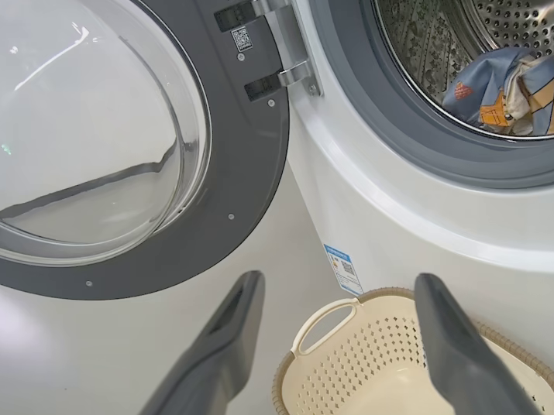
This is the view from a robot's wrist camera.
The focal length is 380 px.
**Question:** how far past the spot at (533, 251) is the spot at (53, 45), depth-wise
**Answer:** Approx. 0.058 m

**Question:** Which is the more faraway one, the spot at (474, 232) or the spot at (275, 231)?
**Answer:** The spot at (275, 231)

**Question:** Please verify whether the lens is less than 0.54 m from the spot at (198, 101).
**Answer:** Yes

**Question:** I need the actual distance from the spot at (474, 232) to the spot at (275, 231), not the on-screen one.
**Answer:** Approx. 0.619 m

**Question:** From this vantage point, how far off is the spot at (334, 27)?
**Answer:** Approx. 0.369 m

